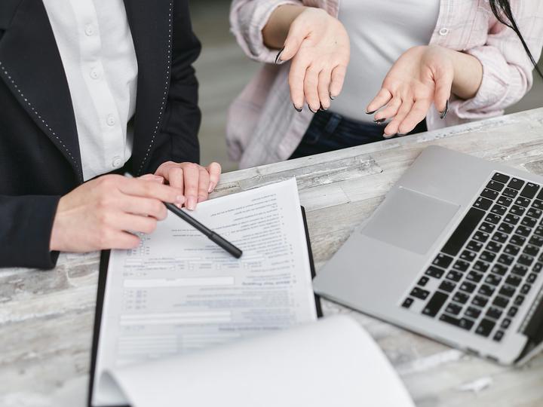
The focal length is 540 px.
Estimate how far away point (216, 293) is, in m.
0.642
